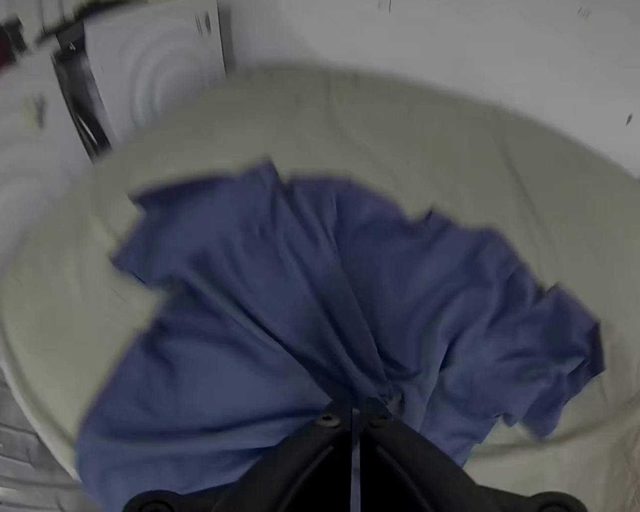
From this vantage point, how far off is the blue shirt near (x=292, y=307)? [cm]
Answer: 23.3
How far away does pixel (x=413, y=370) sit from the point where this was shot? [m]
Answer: 0.192
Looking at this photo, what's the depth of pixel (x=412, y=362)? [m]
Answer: 0.197
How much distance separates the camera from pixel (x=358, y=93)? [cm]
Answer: 54.9
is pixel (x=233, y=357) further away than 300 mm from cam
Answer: no
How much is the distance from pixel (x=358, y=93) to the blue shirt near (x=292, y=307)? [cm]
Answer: 52.0
